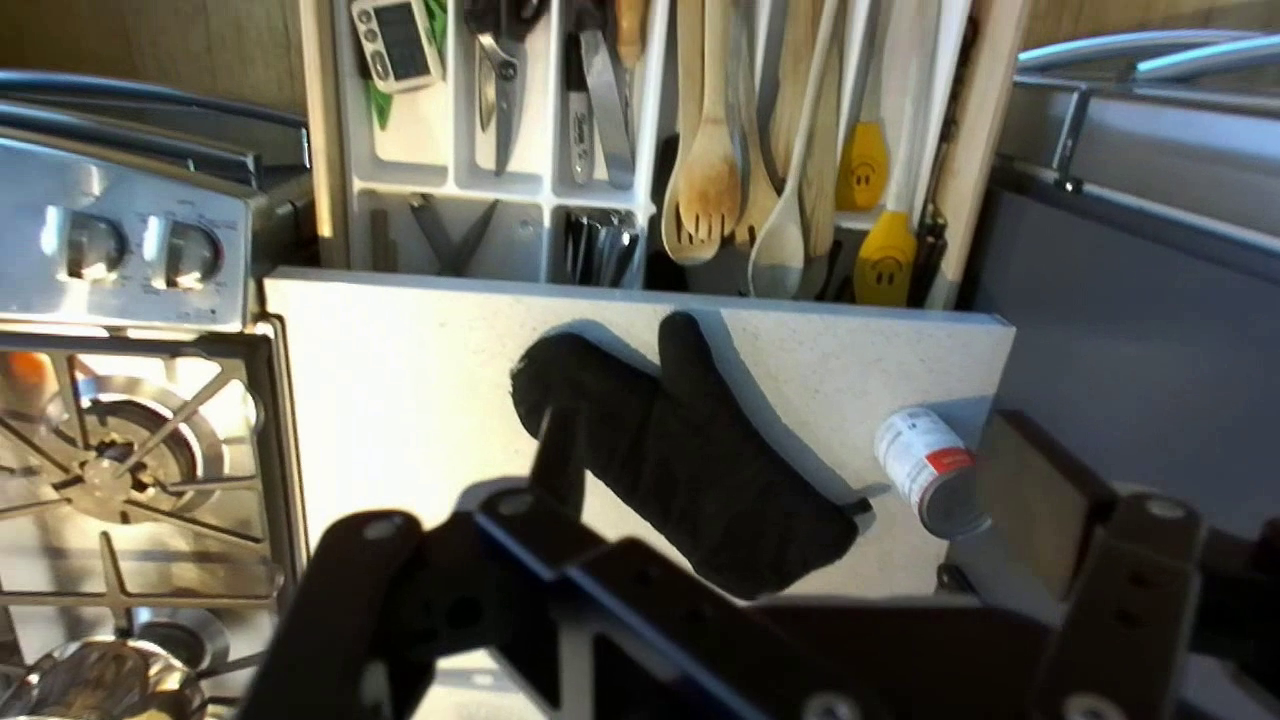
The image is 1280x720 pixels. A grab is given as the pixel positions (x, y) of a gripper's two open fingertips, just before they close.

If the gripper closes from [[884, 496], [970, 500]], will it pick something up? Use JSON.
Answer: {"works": true}

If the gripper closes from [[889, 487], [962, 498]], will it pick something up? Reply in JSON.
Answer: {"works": true}

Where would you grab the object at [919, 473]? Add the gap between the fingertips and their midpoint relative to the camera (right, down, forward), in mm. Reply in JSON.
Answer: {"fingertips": [[908, 518], [968, 442]], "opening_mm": 85, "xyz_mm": [255, 104, 639]}

